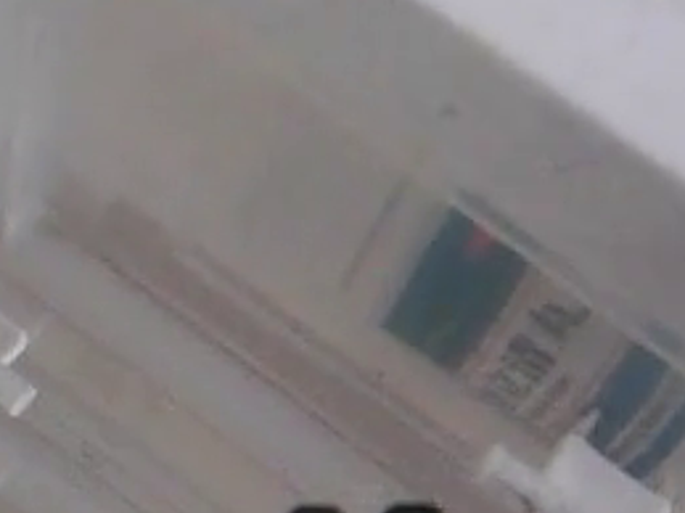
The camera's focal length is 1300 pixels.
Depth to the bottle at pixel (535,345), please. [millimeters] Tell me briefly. From the viewpoint of this photo, the bottle at pixel (535,345) is 158 mm away.
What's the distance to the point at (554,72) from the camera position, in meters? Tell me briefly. Relative to the camera, the point at (554,72) sits at a depth of 0.110 m.
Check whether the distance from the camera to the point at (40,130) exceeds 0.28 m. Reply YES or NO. NO
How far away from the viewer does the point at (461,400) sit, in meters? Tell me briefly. The camera is separated from the point at (461,400) by 0.174 m.
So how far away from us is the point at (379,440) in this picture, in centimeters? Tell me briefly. The point at (379,440) is at a depth of 19.0 cm.
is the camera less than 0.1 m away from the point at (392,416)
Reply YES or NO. NO
